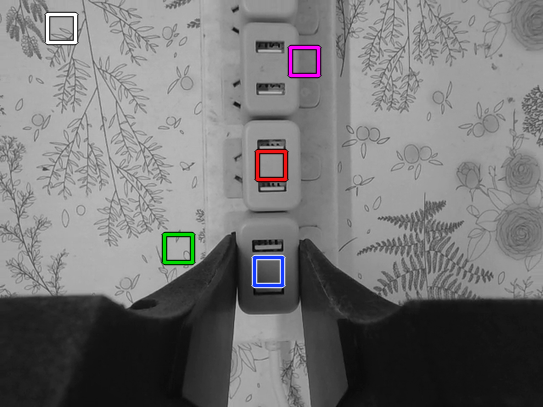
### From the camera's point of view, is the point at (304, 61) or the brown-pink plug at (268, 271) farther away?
I think the point at (304, 61).

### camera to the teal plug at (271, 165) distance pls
The depth is 5.8 in.

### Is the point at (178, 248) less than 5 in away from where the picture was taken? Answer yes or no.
no

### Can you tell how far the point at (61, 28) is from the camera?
Roughly 8.2 in from the viewpoint.

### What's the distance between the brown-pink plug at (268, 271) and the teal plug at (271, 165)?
Straight line: 1.8 in.

